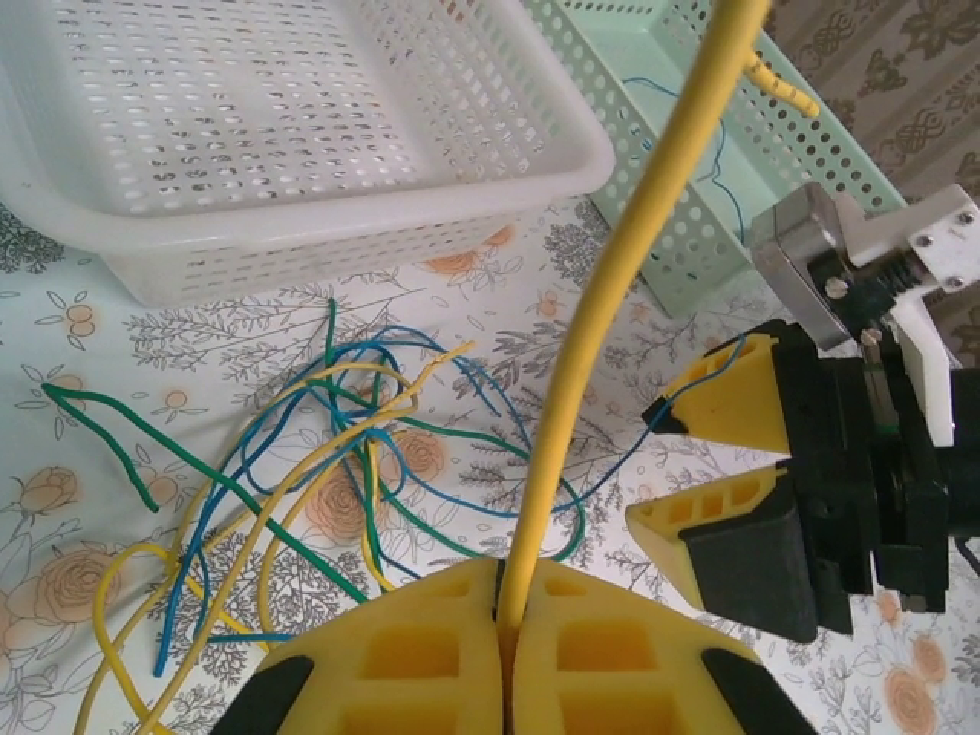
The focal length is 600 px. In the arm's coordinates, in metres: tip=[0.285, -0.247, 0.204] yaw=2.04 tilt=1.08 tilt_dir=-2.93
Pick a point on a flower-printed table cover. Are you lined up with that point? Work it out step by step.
Flower-printed table cover: at (195, 368)
Where the gripper would land, going straight down: (312, 684)
Error right in the picture ≈ -0.075 m
Error up in the picture ≈ 0.129 m
Picture right, in the arm's axes = (cos(yaw), sin(yaw)) = (cos(2.04), sin(2.04)) = (-0.452, 0.892)
Picture up, in the arm's axes = (-sin(yaw), cos(yaw)) = (-0.892, -0.452)
Move = error right · picture right + error up · picture up = -0.075 · (-0.452, 0.892) + 0.129 · (-0.892, -0.452) = (-0.081, -0.125) m
Goal = tip + move = (0.285, -0.247) + (-0.081, -0.125) = (0.204, -0.372) m
Distance to move = √((-0.081)² + (-0.125)²) = 0.149 m
Lined up (within 0.02 m)? 0.149 ≥ 0.02, so no
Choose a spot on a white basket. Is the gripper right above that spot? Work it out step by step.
White basket: at (222, 146)
Where the gripper would land, going straight down: (312, 684)
Error right in the picture ≈ -0.094 m
Error up in the picture ≈ 0.268 m
Picture right, in the arm's axes = (cos(yaw), sin(yaw)) = (cos(2.04), sin(2.04)) = (-0.452, 0.892)
Picture up, in the arm's axes = (-sin(yaw), cos(yaw)) = (-0.892, -0.452)
Move = error right · picture right + error up · picture up = -0.094 · (-0.452, 0.892) + 0.268 · (-0.892, -0.452) = (-0.197, -0.205) m
Goal = tip + move = (0.285, -0.247) + (-0.197, -0.205) = (0.088, -0.452) m
Distance to move = √((-0.197)² + (-0.205)²) = 0.284 m
Lined up (within 0.02 m)? 0.284 ≥ 0.02, so no
